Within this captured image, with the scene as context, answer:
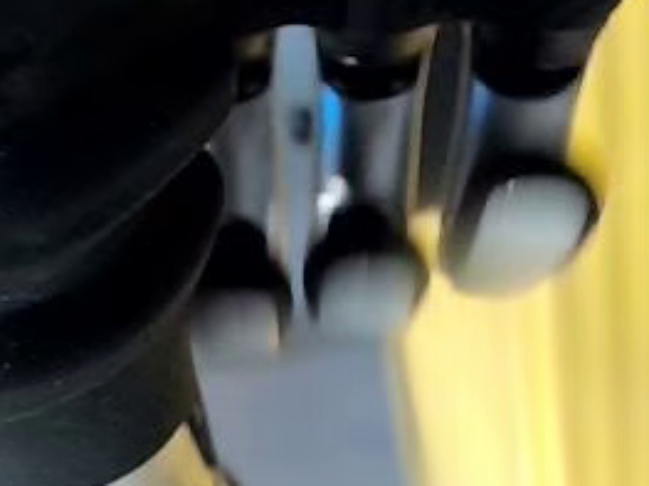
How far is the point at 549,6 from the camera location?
8.9cm

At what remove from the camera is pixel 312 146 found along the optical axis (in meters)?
0.143

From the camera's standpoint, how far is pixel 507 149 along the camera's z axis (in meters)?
0.109

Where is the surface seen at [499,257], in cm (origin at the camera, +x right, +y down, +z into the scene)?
(2.6, 0.3, 11.8)

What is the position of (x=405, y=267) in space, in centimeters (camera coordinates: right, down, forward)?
(1.4, 0.5, 13.0)

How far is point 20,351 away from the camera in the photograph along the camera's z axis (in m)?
0.070

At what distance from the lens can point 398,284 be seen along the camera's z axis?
131 mm

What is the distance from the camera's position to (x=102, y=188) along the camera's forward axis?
0.064 metres

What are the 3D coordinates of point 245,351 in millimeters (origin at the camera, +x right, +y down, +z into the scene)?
(-15, 21, 142)

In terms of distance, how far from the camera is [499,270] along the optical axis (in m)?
0.120

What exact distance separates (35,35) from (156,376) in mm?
45

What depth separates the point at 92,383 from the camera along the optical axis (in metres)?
0.073

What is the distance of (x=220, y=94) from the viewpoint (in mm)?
74
